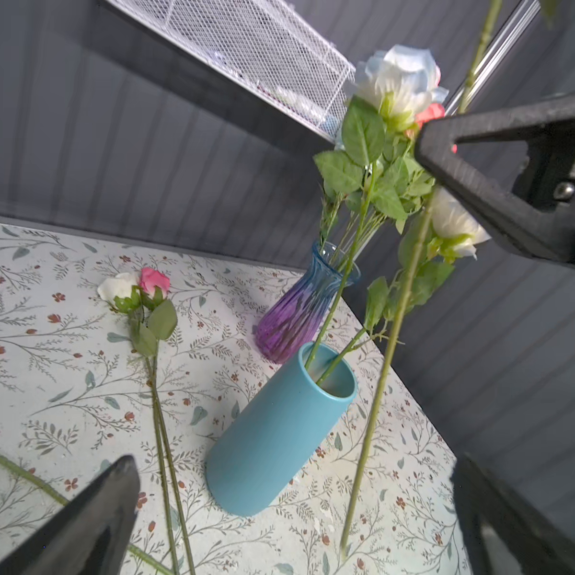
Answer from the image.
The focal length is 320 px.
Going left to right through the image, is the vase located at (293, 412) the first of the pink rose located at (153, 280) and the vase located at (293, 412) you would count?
no
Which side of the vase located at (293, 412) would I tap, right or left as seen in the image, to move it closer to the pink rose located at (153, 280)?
right
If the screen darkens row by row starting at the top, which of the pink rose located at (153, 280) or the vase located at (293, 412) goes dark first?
the pink rose
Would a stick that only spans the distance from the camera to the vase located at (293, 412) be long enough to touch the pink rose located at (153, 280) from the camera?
no
